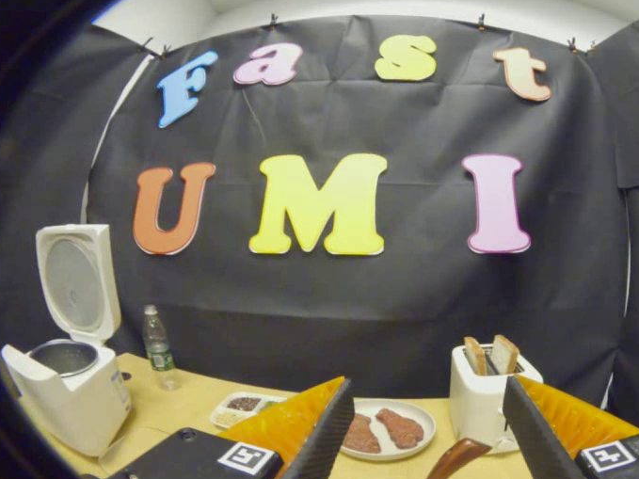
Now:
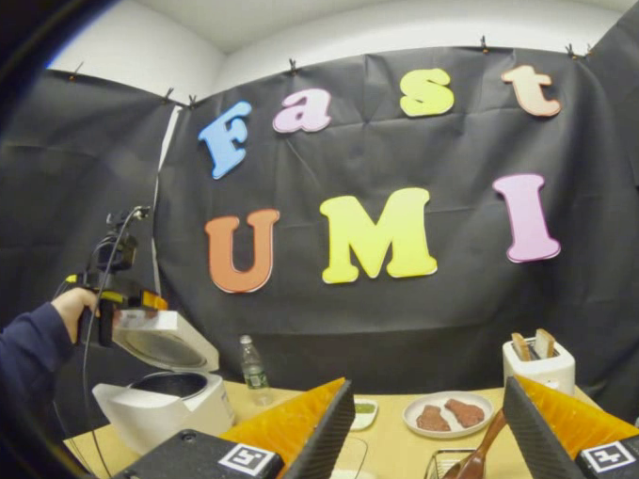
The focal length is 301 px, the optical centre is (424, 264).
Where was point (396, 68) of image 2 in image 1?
[381, 31]
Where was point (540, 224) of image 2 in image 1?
[511, 213]
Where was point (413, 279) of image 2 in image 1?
[354, 258]
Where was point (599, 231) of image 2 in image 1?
[573, 229]
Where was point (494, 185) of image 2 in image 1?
[464, 163]
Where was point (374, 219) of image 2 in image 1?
[318, 184]
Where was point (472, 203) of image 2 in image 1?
[436, 180]
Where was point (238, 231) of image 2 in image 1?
[169, 184]
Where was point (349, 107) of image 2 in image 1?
[319, 64]
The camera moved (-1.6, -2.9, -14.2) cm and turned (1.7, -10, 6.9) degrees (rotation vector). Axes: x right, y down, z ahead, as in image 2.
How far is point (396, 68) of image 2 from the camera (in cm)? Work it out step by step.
In image 1: (381, 31)
Lens distortion: too large to triangulate
Depth ≈ 95.6 cm
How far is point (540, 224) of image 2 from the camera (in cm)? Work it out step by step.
In image 1: (511, 213)
Lens distortion: too large to triangulate
Depth ≈ 85.9 cm
